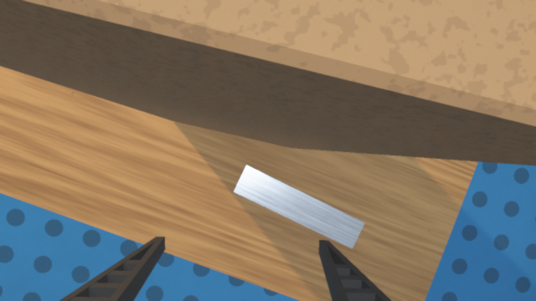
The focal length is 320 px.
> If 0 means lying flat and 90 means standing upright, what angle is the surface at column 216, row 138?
around 0 deg
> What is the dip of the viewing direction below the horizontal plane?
around 86 deg
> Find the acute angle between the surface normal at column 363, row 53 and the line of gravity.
around 0 deg
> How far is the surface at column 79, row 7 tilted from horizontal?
around 45 deg
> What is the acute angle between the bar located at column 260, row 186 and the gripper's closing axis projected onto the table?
around 25 deg
